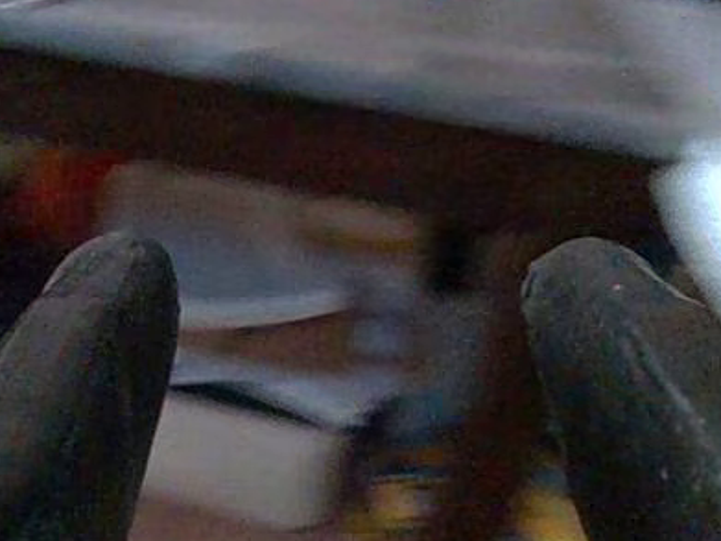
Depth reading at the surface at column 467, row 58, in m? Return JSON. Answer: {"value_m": 0.402}
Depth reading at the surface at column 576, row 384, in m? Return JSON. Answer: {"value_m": 0.088}
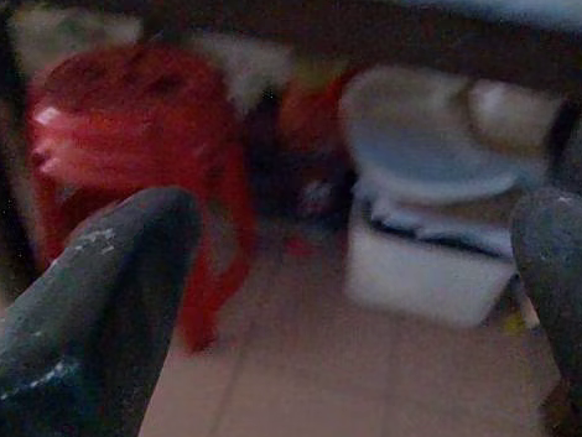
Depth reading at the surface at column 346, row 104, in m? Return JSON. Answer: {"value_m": 1.009}
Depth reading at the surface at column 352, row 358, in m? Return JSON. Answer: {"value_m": 0.959}
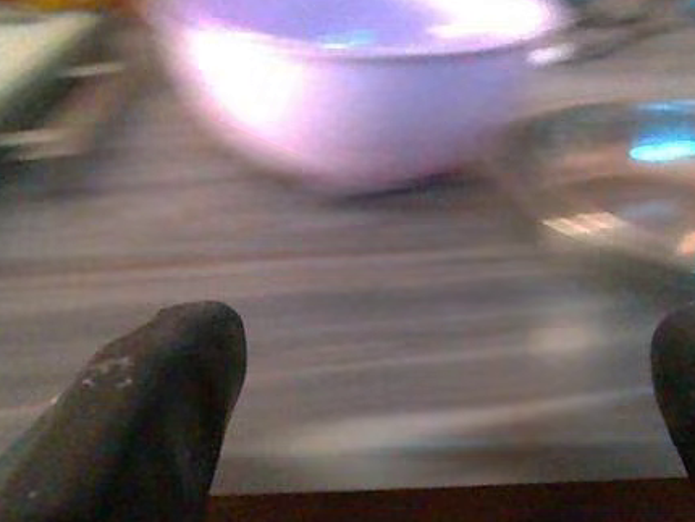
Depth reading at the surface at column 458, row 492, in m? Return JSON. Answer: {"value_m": 0.149}
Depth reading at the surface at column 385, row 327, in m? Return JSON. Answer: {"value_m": 0.193}
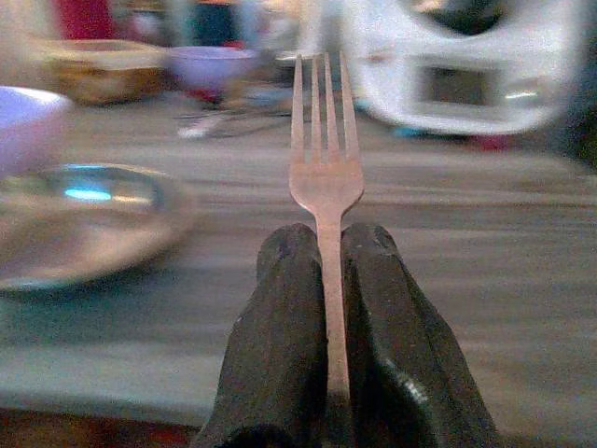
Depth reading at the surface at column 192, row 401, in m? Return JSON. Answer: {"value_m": 0.141}
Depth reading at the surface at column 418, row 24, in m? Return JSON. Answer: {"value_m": 0.461}
